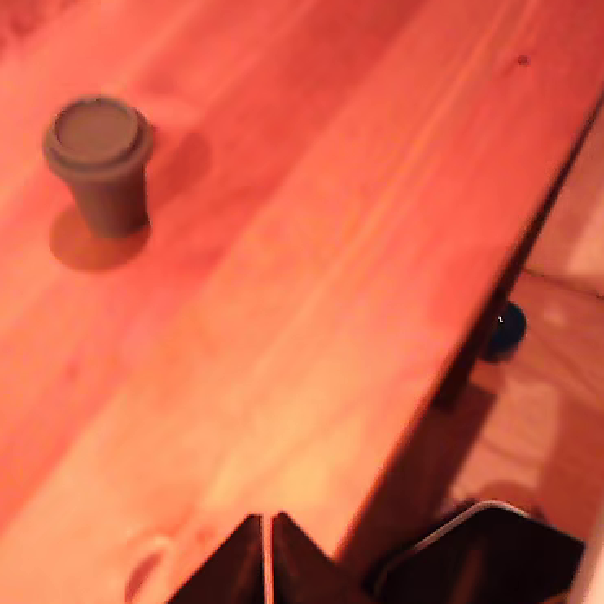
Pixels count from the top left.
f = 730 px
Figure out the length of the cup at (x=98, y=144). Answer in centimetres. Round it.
5 cm

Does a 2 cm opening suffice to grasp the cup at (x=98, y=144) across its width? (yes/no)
No

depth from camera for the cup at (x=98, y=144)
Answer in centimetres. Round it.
24 cm

